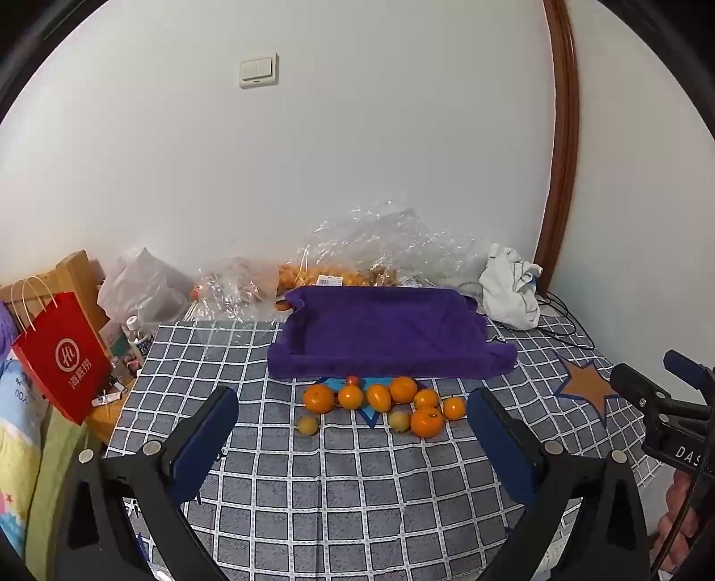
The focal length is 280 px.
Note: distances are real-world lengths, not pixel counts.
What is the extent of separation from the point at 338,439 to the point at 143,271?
0.56 m

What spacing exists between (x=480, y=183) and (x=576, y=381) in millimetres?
514

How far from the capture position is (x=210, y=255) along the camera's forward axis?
25.39 inches

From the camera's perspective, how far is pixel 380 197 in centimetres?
60.7

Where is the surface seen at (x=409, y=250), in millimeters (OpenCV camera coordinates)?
(130, -139, 619)

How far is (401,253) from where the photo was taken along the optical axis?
621 millimetres

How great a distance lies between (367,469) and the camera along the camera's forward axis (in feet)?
0.93

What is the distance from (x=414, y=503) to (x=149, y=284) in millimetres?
672

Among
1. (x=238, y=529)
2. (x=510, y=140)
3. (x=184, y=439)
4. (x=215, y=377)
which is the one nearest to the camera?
(x=184, y=439)

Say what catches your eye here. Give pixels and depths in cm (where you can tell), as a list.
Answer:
- red paper bag (62, 357)
- grey checked cloth (339, 482): 26.6 cm
- shallow purple tray (384, 357): 39.6 cm

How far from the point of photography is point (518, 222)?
655 millimetres

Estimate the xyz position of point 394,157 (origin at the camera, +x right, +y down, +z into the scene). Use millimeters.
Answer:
(96, -349, 556)

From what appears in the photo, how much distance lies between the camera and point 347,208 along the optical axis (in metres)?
0.62

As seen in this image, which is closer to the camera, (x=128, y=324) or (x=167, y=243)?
(x=128, y=324)

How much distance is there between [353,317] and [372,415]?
218 mm

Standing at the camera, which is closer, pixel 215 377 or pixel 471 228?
pixel 215 377

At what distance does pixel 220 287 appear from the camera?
507 millimetres

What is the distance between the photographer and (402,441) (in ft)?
1.03
